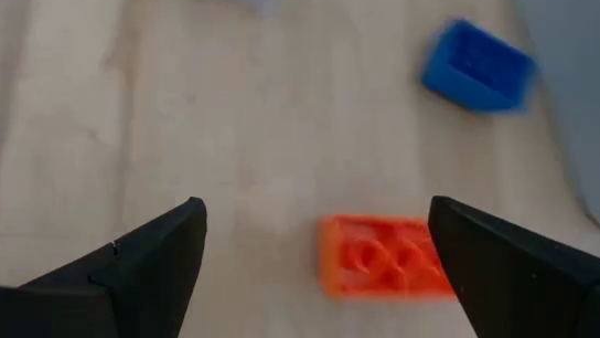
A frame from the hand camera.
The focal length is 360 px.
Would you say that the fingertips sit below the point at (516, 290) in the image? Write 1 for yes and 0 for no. 0.
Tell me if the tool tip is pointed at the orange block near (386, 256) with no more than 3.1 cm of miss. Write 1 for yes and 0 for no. 0
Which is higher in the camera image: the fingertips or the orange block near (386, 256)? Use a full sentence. The fingertips are higher in the camera image.
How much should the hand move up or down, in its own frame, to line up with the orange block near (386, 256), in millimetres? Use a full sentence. The TCP, moving up or down in the end effector's frame to center on the orange block near (386, 256), needs to go 35 mm down.
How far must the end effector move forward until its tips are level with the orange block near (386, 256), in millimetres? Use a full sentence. The remaining forward travel before the fingers are even with the orange block near (386, 256) is 24 mm.
